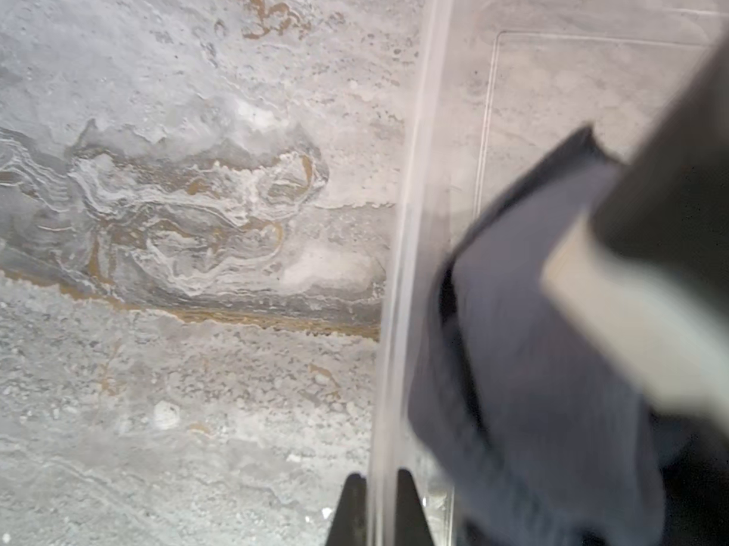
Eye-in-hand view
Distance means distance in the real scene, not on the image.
Query: How far from the spot at pixel x=143, y=524 is the spot at pixel x=204, y=178?
Result: 0.126 m
Query: How far from the spot at pixel x=130, y=149 is the spot at pixel x=64, y=247?
Result: 0.045 m
Query: How far from the spot at pixel x=129, y=239 is the spot at pixel x=28, y=35?
Result: 0.093 m
Query: Report the depth value at the spot at pixel x=64, y=247.
Result: 0.166 m
Query: How far away from the viewer does the spot at pixel x=204, y=178 sit?
Result: 0.161 m
